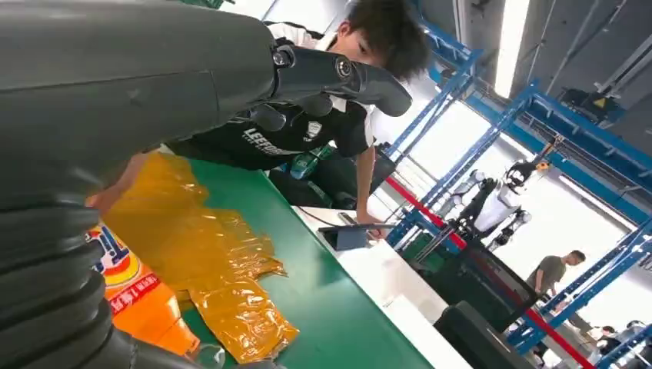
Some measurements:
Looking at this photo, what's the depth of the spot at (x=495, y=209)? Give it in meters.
Its depth is about 2.33 m.
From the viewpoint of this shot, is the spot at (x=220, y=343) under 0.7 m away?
yep
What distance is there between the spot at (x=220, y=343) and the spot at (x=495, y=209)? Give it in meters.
Approximately 2.36 m.
